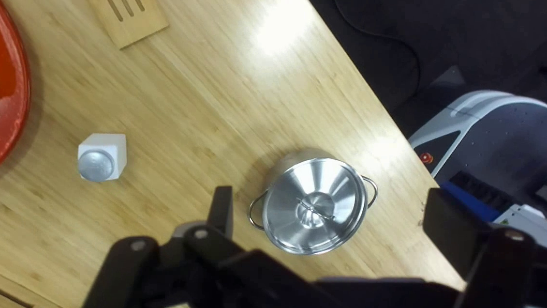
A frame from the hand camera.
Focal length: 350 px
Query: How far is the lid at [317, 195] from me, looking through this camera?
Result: 0.388 m
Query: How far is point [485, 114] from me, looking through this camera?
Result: 1.102 m
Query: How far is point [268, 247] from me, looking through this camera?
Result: 0.471 m
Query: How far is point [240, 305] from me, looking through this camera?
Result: 0.097 m
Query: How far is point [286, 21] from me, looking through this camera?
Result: 0.383 m
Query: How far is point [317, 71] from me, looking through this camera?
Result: 0.408 m
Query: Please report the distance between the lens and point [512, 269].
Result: 0.093 m
